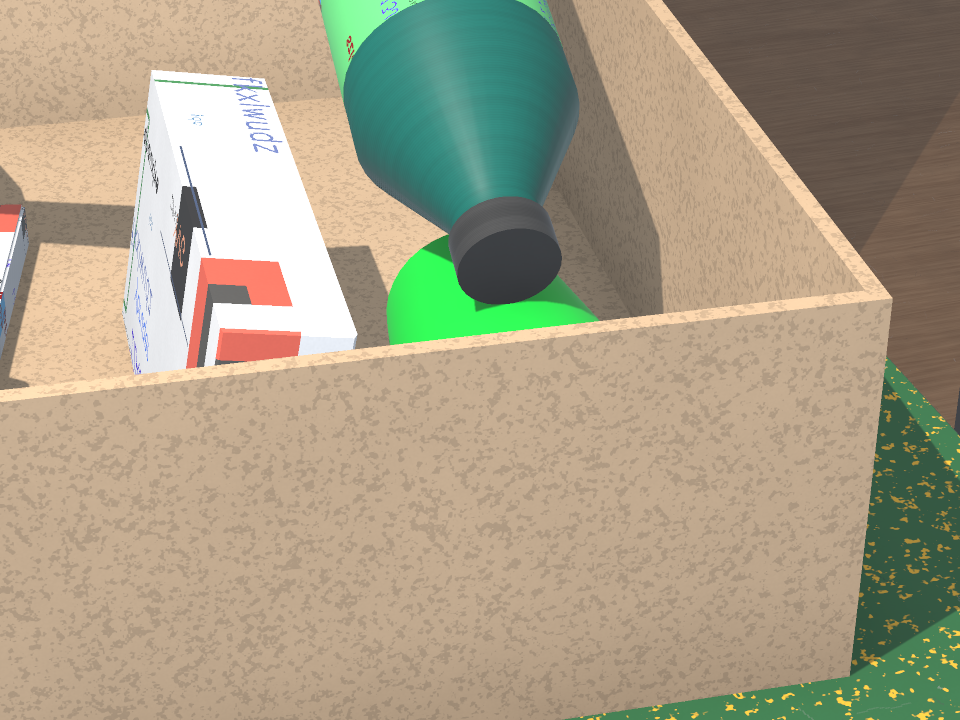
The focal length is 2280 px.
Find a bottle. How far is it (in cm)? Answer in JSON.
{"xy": [462, 125], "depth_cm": 64.6}
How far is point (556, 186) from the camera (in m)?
0.872
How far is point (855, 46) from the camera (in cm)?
276.3
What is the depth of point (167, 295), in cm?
68.2
